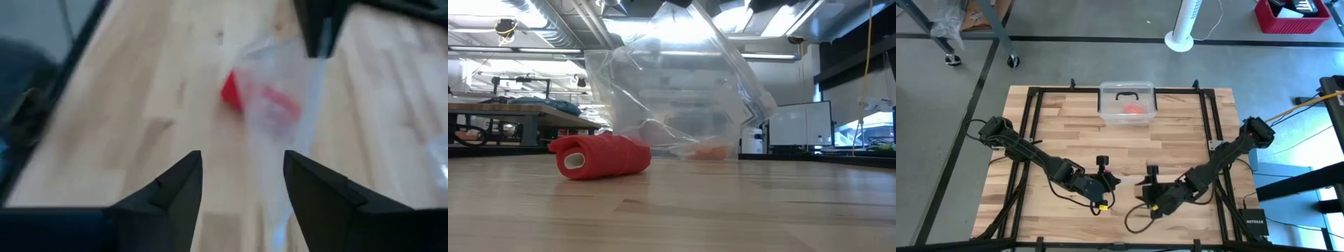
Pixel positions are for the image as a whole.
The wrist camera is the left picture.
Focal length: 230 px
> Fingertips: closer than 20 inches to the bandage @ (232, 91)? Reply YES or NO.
YES
